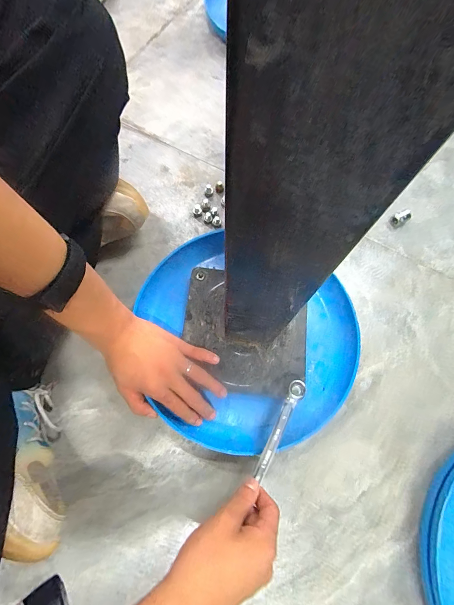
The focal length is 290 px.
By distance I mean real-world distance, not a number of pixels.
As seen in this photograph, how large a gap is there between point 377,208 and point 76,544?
0.433 metres

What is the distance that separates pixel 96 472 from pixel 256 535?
0.678ft

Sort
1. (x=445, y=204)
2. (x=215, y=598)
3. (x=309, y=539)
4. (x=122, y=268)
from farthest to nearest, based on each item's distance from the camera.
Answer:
(x=445, y=204) → (x=122, y=268) → (x=309, y=539) → (x=215, y=598)

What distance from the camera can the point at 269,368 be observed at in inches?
14.26

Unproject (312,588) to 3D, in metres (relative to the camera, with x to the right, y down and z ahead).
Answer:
(0.095, 0.316, 0.317)

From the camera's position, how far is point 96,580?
310mm

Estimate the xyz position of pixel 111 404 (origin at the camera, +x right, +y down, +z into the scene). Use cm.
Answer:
(-14.8, 13.1, 36.9)

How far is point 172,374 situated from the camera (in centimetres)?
33.2

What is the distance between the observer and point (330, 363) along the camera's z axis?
38.8 cm

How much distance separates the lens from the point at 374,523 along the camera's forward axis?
339 millimetres

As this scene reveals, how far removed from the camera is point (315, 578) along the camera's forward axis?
31.9 cm

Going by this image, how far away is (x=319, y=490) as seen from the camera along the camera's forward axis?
1.147ft

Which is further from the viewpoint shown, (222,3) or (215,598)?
(222,3)

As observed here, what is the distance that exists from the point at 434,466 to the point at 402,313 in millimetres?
199

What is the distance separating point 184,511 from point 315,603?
170 mm

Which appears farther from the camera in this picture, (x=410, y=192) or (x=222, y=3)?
(x=222, y=3)

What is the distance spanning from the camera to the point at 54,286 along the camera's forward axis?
24.5cm

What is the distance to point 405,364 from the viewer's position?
0.400 m

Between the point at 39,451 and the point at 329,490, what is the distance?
335 millimetres

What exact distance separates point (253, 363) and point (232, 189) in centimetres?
28.4

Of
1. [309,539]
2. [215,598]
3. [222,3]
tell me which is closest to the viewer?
[215,598]

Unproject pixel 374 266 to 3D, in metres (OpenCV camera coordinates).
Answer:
(0.230, -0.055, 0.447)

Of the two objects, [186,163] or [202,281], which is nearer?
[202,281]
